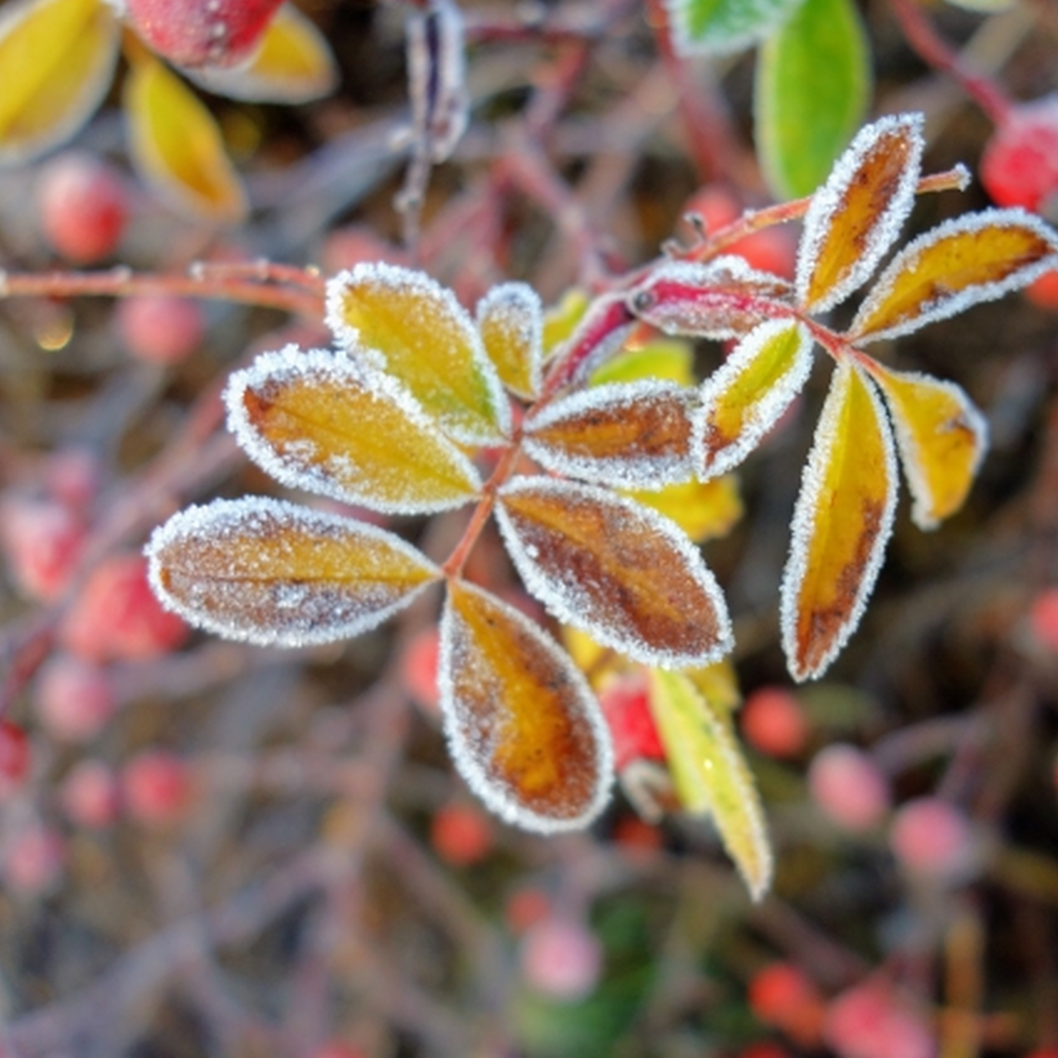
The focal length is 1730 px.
### how long the orange leaf @ (837, 526) in real life
Report lengths in meters. Reply in plain English.
Taking its longest dimension, the orange leaf @ (837, 526) measures about 0.021 m.

### Who is nearer to the camera, the orange leaf @ (837, 526) or the red berry @ (1044, 150)? Reply in plain English.
Of the two, the orange leaf @ (837, 526) and the red berry @ (1044, 150), the one nearest the camera is the orange leaf.

